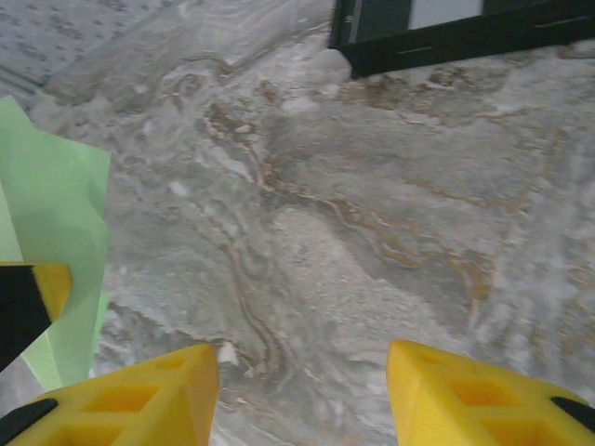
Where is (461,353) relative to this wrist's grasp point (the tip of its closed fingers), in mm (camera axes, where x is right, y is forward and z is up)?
(94, 116, -40)

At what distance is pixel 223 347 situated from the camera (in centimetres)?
30.3

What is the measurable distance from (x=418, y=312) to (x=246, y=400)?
15.1cm

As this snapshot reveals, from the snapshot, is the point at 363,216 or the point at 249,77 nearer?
the point at 363,216

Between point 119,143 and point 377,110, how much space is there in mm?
348

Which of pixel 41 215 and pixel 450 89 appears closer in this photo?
pixel 41 215

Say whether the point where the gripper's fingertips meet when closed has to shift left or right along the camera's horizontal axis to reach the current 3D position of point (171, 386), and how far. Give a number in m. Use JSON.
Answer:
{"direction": "left", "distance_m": 0.025}

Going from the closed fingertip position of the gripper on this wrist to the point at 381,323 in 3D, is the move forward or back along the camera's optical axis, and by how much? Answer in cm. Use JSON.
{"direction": "forward", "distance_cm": 14.4}

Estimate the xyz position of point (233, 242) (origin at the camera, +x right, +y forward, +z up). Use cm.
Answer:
(-5.8, 32.3, -1.7)

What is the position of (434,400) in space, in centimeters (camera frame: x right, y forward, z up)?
(2.4, 6.3, -3.1)

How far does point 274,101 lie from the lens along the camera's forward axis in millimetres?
333

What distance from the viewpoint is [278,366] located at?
0.891 ft

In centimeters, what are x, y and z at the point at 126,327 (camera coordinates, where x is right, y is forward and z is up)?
(-17.9, 37.7, -10.9)

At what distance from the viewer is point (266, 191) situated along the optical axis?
0.32 meters

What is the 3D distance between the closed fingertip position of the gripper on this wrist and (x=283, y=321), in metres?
0.19

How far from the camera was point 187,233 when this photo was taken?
35.8 centimetres

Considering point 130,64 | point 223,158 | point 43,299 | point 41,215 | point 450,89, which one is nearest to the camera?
point 43,299

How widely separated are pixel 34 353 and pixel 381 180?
25.0cm

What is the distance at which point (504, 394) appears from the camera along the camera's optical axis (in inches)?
2.65

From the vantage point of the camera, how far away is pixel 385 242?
24.8 centimetres

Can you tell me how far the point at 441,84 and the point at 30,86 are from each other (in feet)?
2.46

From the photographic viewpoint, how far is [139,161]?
43.1 centimetres

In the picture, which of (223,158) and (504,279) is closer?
(504,279)

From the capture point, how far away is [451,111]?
0.798ft

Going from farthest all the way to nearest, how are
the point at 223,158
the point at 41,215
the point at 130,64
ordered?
the point at 130,64 > the point at 223,158 > the point at 41,215

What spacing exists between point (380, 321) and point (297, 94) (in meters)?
0.20

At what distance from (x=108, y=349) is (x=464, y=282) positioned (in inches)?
14.24
